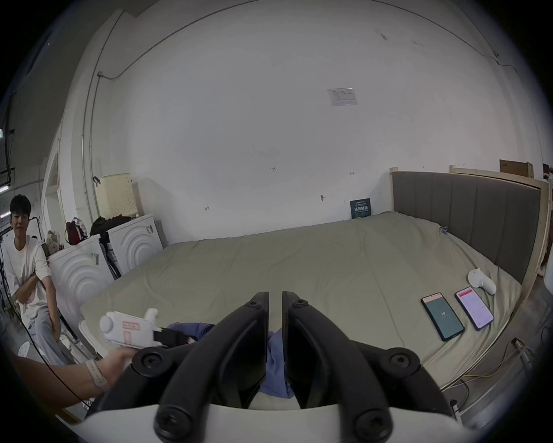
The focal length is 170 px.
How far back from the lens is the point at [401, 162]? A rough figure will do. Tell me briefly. Maybe 1088 millimeters.
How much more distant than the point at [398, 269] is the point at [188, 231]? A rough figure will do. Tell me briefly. By about 1002 millimeters.
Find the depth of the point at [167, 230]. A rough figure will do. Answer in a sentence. It's roughly 1528 millimeters from the lens.
